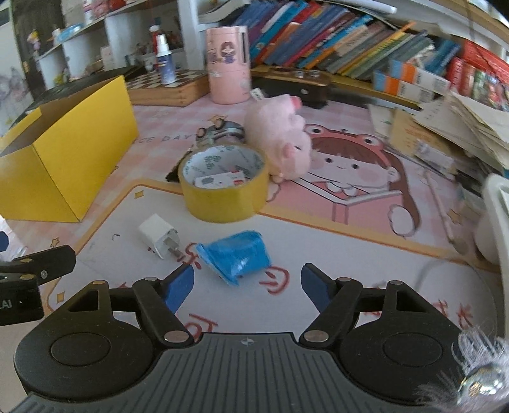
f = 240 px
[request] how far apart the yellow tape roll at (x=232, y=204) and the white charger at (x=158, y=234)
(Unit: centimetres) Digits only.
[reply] 7.1
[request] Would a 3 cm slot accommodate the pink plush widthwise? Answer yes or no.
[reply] no
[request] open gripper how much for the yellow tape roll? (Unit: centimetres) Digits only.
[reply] 8.2
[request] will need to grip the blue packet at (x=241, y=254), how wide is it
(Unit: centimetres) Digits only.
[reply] 4.4
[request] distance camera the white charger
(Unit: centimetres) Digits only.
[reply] 19.3
